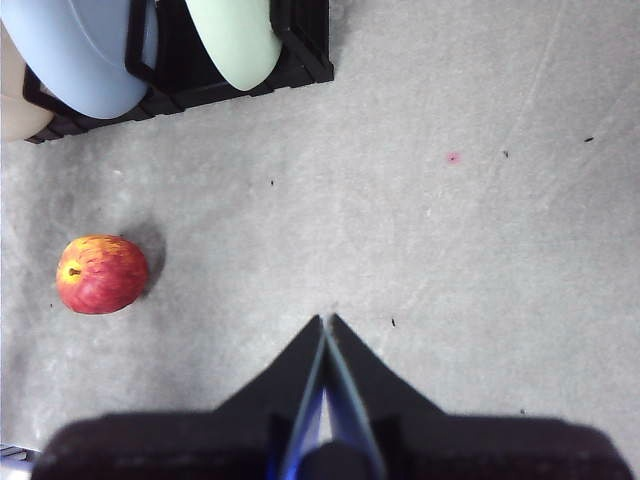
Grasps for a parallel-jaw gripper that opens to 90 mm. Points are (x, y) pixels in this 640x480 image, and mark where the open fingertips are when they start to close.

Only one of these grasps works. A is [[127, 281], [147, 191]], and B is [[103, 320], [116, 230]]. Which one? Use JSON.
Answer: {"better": "B", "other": "finger_hits_object"}

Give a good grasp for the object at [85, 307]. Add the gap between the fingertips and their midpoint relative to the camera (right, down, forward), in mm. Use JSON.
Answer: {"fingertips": [[99, 322], [111, 227]], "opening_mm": 90, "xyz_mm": [-209, 34, 426]}

